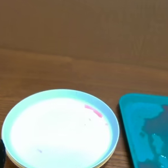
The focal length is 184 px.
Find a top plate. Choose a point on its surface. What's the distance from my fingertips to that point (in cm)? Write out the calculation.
Where the fingertips would meet: pixel (92, 148), depth ≈ 9.5 cm
Top plate: pixel (61, 127), depth ≈ 31.7 cm
Ahead = object depth - fingertip depth = 31.7 - 9.5 = 22.2 cm
Right of the fingertips ≈ -5.7 cm
Down from the fingertips ≈ 4.1 cm
Total distance = √(ahead² + right² + down²) = √(22.2² + (-5.7)² + 4.1²) = 23.3 cm
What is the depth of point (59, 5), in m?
0.540
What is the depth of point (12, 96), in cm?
38.6
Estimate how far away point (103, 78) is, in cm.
50.8
